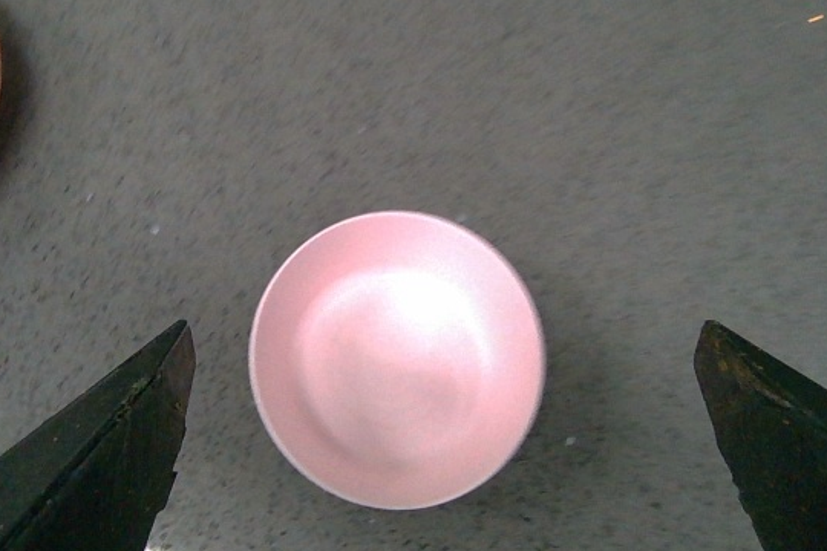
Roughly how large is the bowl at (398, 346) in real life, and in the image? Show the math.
True span ≈ 12.1 cm
Opposite edges: (292, 255), (502, 465)
Span in the image = √((502 − 292)² + (465 − 255)²) = 297 px
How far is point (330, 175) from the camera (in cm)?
33.2
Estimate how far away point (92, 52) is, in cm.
35.7
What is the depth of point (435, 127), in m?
0.348
